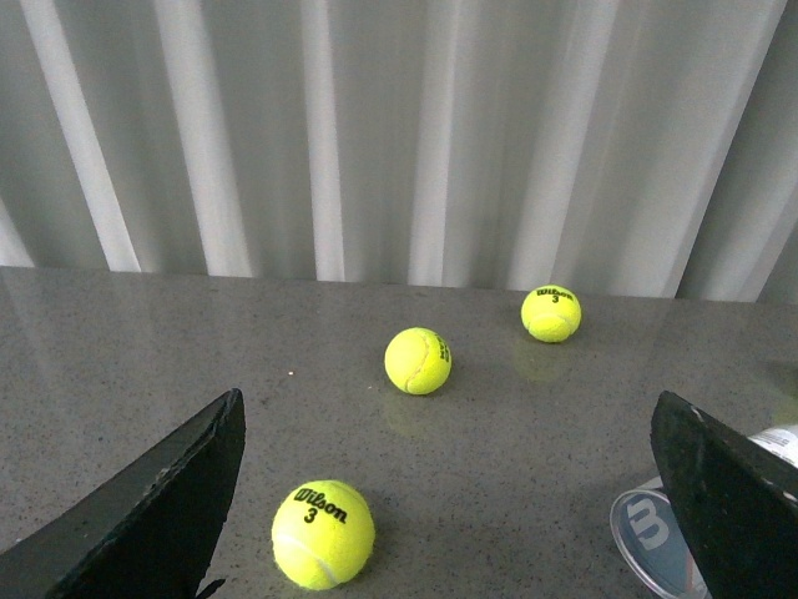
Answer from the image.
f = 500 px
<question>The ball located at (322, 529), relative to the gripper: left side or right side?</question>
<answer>Should be left.</answer>
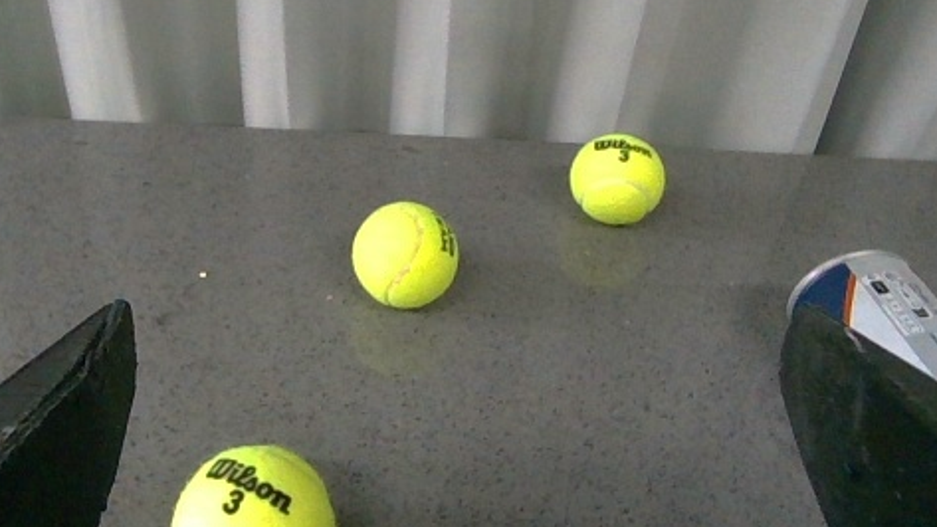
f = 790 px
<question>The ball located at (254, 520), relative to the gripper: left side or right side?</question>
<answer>Should be left.</answer>
